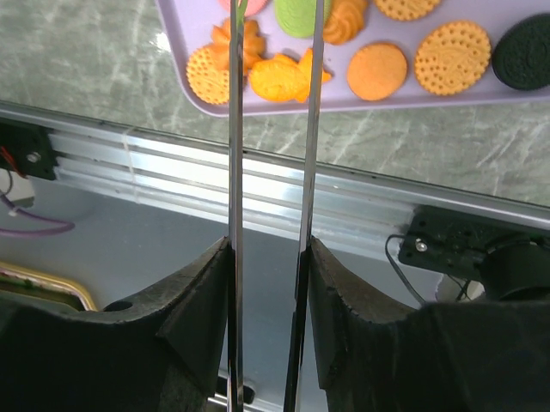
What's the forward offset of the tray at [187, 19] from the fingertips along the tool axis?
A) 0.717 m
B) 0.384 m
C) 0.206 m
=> C
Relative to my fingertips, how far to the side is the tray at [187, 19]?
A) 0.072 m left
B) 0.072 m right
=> A
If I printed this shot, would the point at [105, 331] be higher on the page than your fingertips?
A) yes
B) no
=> B
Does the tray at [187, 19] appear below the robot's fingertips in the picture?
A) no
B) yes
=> A
